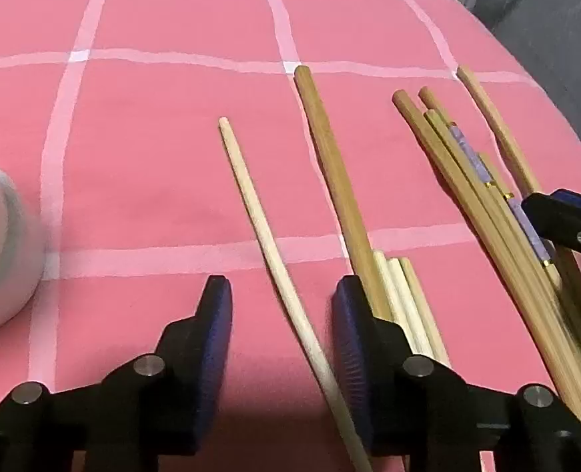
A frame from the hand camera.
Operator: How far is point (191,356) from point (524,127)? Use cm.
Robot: Approximately 22.5 centimetres
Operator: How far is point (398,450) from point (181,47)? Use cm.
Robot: Approximately 18.9 centimetres
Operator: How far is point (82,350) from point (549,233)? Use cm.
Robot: Approximately 18.7 centimetres
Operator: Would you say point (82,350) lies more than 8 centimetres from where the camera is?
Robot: Yep
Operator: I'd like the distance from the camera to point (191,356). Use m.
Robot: Approximately 0.088 metres
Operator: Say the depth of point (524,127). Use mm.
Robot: Approximately 213 millimetres
